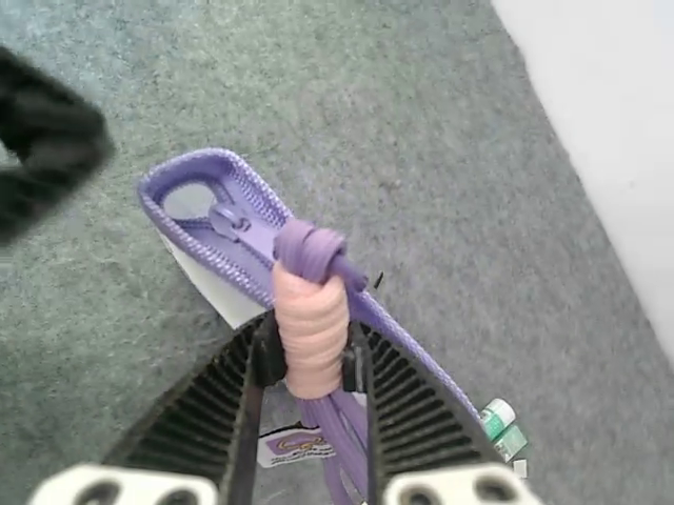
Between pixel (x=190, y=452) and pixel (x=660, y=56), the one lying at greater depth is pixel (x=660, y=56).
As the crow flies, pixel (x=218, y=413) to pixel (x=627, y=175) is 0.392m.
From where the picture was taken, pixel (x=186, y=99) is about 0.299m away.
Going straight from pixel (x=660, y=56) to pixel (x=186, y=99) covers 0.320m.
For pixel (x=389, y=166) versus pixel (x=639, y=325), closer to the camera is pixel (x=389, y=166).
